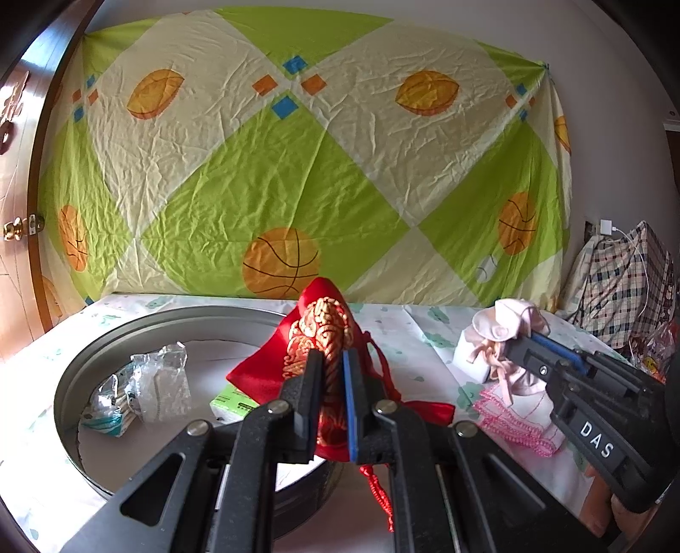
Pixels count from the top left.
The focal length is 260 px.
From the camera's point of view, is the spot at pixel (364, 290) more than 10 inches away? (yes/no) Yes.
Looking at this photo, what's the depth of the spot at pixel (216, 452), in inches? I'd say 2.5 inches.
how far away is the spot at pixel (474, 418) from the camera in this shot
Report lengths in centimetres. Roughly 22.2 centimetres from the viewpoint.
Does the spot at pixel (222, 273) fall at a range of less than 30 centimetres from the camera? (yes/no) No.
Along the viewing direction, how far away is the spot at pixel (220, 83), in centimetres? Approximately 34.1 centimetres.
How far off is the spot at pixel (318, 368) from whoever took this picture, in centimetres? Close to 10.5 centimetres.
